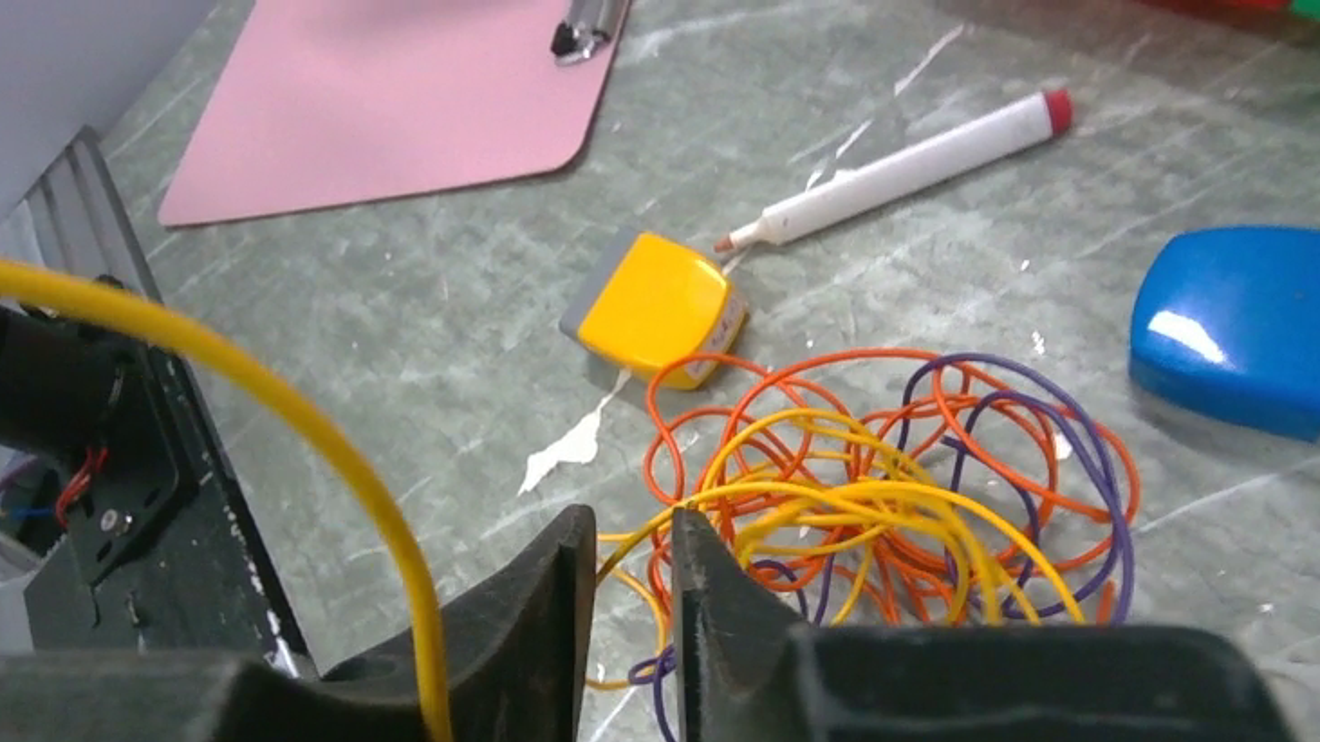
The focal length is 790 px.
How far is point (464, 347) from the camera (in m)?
0.312
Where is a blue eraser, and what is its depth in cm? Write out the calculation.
Position in the image: (1272, 311)
Opposite edges: (1264, 430), (1287, 227)
Size in pixels = √((1287 − 1264)² + (430 − 227)²) = 204 px
True size ≈ 4.6 cm
Depth = focal length × true size / size in pixels = 790 × 4.6 / 204 = 17.8 cm
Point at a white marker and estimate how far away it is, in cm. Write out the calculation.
Position in the image: (1033, 118)
Opposite edges: (716, 246), (1072, 105)
Size in pixels = √((1072 − 716)² + (246 − 105)²) = 383 px
True size ≈ 11.1 cm
Depth = focal length × true size / size in pixels = 790 × 11.1 / 383 = 22.9 cm
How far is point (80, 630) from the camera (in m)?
0.354
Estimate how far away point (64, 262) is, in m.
0.508
